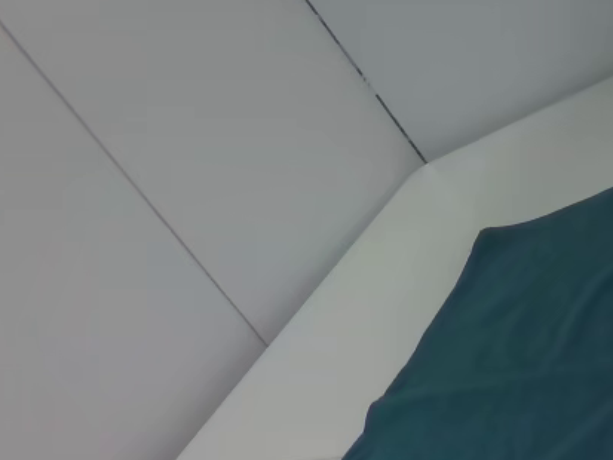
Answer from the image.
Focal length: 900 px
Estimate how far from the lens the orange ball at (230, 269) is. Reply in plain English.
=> I'd need a view that shows the orange ball, and this one doesn't.
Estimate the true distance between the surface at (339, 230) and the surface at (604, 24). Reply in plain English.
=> About 414 mm.
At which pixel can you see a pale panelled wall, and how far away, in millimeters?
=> (113, 86), 1037 mm
